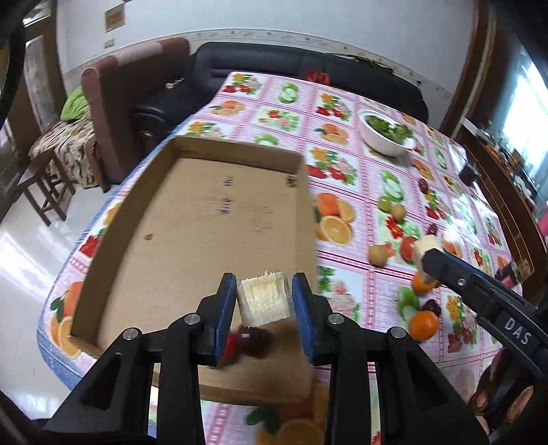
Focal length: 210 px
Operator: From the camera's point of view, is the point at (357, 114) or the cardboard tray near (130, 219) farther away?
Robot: point at (357, 114)
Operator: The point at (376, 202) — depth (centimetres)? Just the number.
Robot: 30.4
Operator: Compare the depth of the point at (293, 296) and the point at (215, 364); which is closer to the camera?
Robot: point at (215, 364)
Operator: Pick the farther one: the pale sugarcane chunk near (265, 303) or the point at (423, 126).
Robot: point at (423, 126)
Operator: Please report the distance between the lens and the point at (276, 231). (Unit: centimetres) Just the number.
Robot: 24.4
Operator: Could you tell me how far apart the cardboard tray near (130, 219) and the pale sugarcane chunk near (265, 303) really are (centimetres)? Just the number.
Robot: 19.6
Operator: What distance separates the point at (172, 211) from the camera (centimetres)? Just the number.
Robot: 24.2
